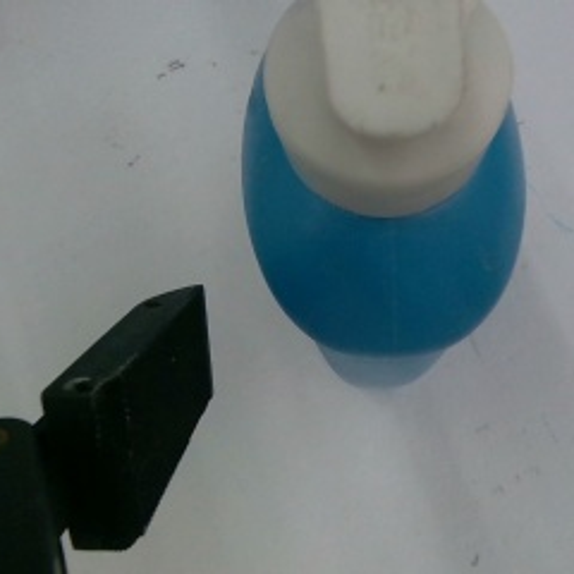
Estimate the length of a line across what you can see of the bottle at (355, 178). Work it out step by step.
Real size: about 4.8 cm
Endpoints: (245, 178), (522, 178)
Size in pixels = 522 - 245 = 277 px
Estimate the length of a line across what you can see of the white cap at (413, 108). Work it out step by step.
Real size: about 3.0 cm
Endpoints: (271, 108), (505, 108)
Size in pixels = 505 - 271 = 234 px
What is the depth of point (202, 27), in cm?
28.6
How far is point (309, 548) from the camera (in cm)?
22.8
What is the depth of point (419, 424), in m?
0.238
